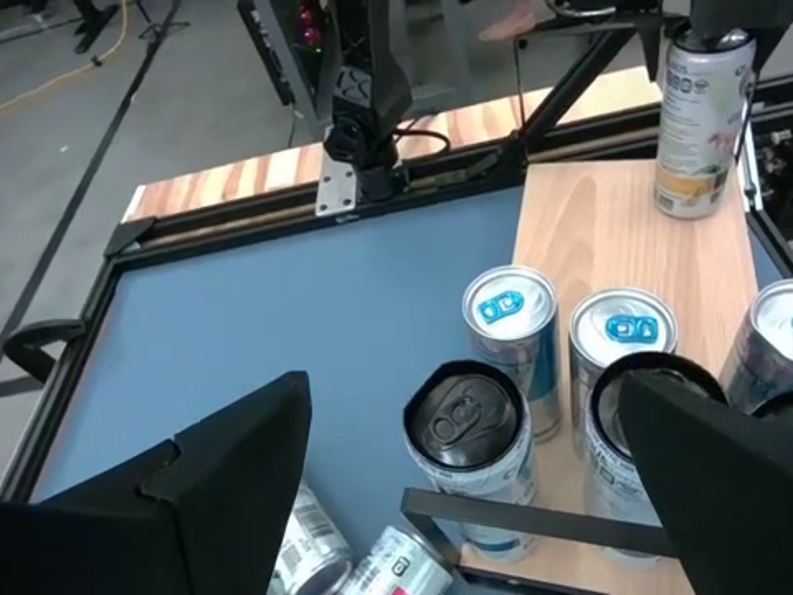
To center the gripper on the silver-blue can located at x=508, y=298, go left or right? Right
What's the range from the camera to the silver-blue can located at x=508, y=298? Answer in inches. 11.8 in
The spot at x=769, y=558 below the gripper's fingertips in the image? Yes
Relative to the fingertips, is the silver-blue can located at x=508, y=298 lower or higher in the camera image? Higher
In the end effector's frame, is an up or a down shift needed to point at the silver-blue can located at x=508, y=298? Down
